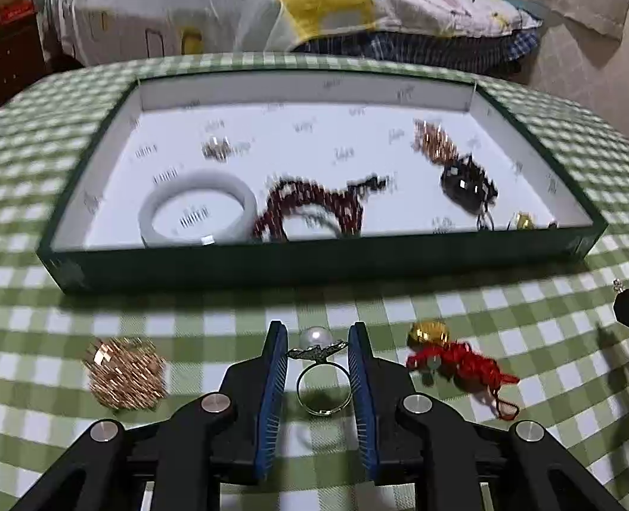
nearer the camera, point (43, 10) or point (244, 316) ... point (244, 316)
est. distance the desk at (21, 312) to the tray at (319, 265) (metres) ... 0.166
viewer distance to the desk at (21, 312) (metres) ... 0.152
camera range to the tray at (319, 265) (metres) ... 0.169
farther from camera (point (455, 245) vs point (618, 112)) ... point (618, 112)
point (462, 214) z-depth (metres) ... 0.228
point (429, 284) depth estimate (metres) ... 0.190
range to point (408, 460) (metres) ... 0.066
